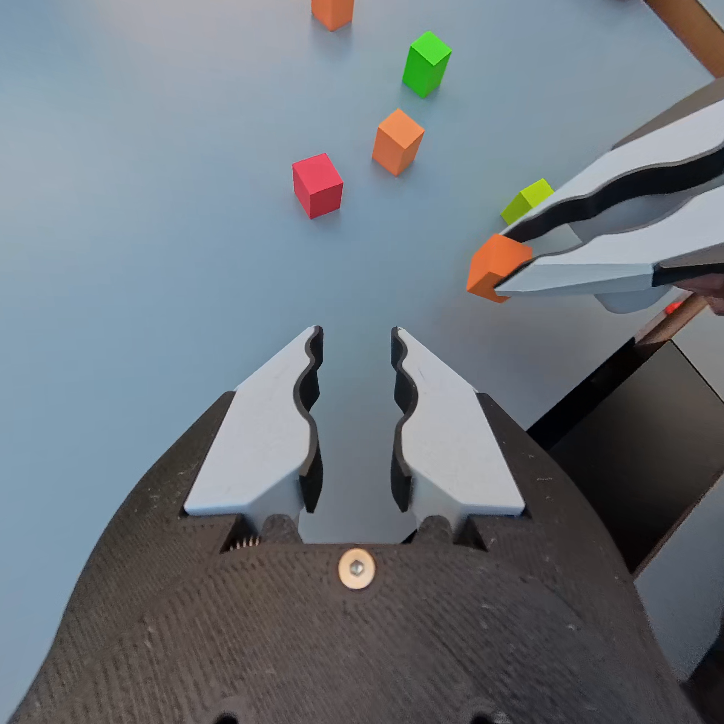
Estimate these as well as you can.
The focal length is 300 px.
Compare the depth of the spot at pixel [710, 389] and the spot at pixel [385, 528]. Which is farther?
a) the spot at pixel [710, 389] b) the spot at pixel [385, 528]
a
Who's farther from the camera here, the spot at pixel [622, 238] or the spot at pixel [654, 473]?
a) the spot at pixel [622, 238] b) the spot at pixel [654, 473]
b
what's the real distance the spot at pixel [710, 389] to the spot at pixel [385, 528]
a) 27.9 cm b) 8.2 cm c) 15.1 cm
a
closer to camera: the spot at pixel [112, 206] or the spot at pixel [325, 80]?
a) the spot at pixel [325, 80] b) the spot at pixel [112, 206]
b
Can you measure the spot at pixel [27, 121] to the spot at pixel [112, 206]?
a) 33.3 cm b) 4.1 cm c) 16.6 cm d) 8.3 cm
d
